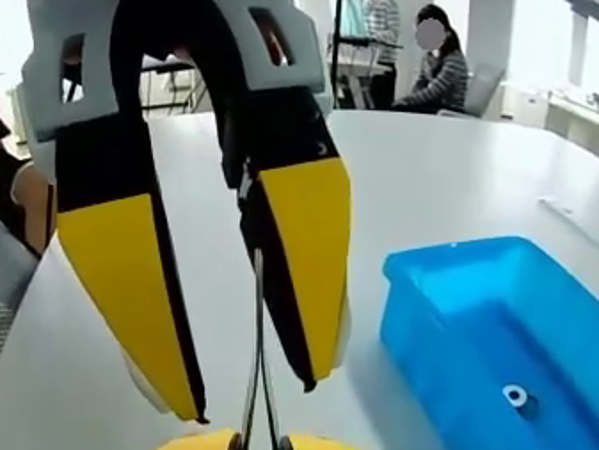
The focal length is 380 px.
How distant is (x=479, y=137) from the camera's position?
69.5 centimetres

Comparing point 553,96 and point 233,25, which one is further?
point 553,96

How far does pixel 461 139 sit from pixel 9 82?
4164 mm

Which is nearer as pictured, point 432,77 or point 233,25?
point 233,25

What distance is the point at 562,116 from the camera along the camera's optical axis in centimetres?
238.1

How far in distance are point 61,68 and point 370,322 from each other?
0.20 m

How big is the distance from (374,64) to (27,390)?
2.39 meters

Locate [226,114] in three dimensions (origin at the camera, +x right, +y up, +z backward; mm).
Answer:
(-18, 28, -90)

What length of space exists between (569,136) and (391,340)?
127.72 inches

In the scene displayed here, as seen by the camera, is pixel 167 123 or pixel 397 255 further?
pixel 167 123

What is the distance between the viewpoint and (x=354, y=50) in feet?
6.78

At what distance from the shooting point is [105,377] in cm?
16.7

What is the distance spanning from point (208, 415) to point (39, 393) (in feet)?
0.31

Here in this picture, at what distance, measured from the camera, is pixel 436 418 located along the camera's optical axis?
0.15m

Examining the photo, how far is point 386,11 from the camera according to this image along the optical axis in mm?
2017

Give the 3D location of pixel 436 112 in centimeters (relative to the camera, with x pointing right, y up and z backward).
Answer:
(80.1, 66.2, -202.7)

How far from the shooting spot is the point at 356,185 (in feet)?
1.34

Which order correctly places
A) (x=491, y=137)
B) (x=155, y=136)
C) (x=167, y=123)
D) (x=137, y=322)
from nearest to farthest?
(x=137, y=322)
(x=155, y=136)
(x=167, y=123)
(x=491, y=137)

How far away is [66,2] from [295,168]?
0.09 meters

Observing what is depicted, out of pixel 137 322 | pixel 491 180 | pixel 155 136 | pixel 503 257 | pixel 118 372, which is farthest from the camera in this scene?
pixel 155 136

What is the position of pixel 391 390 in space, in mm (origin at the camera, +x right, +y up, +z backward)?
(49, -84, -177)

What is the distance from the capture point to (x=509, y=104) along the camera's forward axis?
3.01 metres

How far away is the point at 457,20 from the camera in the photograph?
3370 mm
